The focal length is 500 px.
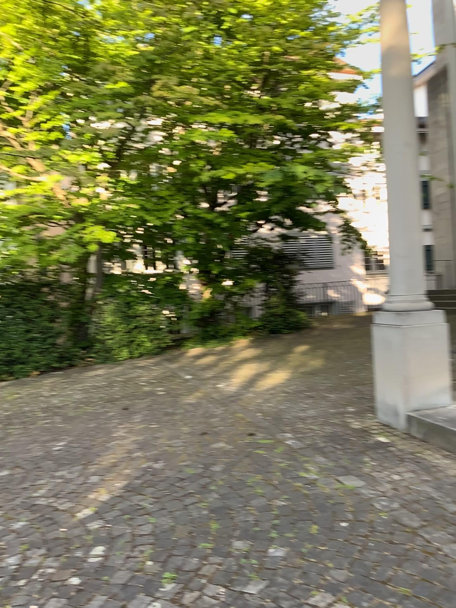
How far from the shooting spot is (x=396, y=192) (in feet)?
13.1

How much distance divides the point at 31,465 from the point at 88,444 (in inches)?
19.8

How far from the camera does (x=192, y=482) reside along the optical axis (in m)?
3.21

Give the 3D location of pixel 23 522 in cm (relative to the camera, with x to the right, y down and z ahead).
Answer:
(-117, 130, 291)

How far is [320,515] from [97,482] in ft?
5.20

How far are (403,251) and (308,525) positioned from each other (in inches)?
91.0

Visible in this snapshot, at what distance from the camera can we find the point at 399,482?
293 centimetres

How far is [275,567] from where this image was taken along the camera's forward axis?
219 centimetres

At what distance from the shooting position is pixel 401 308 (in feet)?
13.1

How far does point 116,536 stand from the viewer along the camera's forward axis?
8.55 ft

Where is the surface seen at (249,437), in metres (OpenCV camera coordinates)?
(0.18, 1.11, 4.03)

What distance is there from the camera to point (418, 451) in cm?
341

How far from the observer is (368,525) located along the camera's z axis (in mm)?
2463

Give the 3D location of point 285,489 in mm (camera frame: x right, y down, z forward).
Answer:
(341, 1128, 2967)

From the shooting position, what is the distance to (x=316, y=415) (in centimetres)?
446

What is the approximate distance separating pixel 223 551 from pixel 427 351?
236 cm
